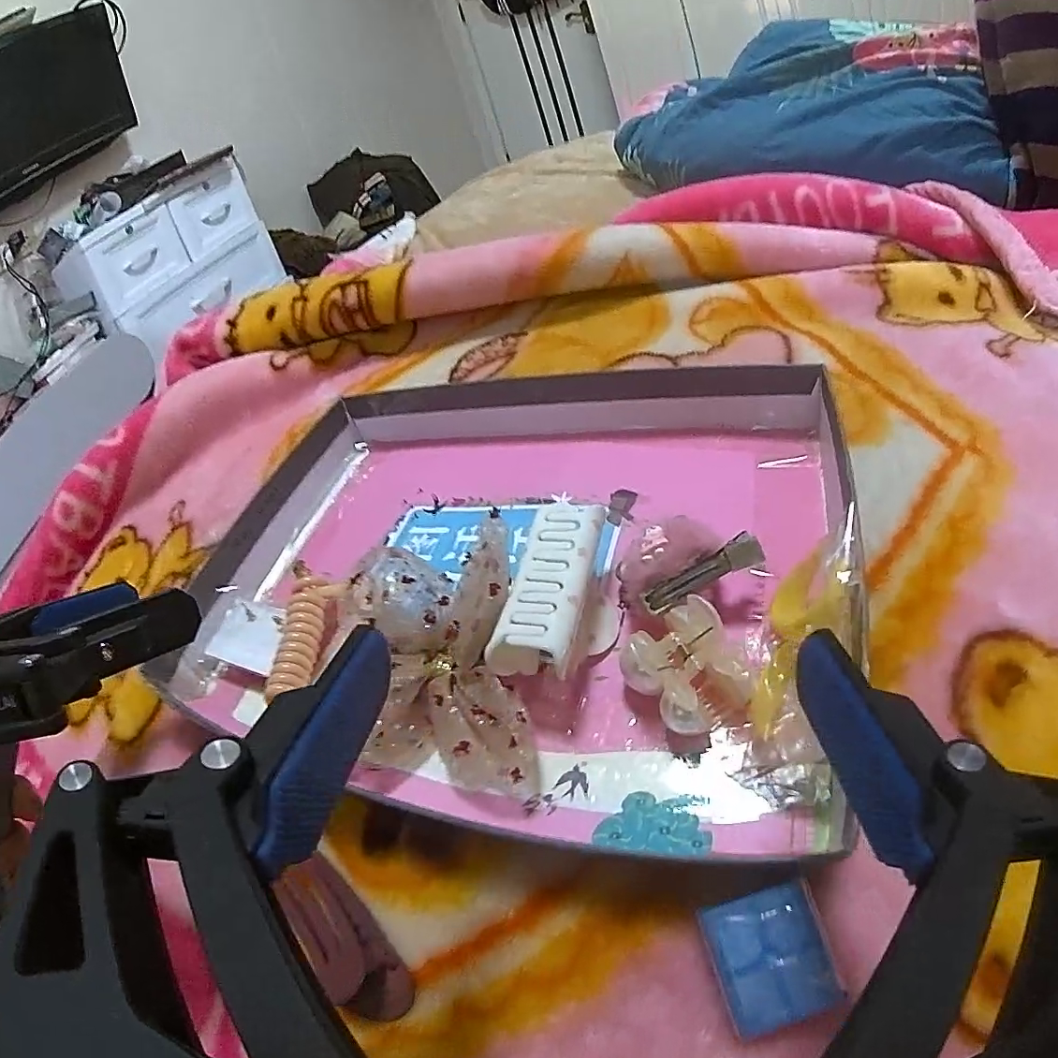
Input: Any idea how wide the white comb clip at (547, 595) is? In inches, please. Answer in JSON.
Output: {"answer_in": 1.1}
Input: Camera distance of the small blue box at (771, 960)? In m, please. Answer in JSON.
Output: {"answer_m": 0.104}
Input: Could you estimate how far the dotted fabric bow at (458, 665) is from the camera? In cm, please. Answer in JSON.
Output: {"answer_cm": 19.6}
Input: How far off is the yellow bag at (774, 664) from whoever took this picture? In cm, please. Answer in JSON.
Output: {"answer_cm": 17.4}
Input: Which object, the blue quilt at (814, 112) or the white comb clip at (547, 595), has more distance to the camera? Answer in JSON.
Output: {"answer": "blue quilt"}
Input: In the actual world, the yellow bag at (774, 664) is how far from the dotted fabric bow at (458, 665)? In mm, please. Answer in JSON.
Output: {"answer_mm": 110}
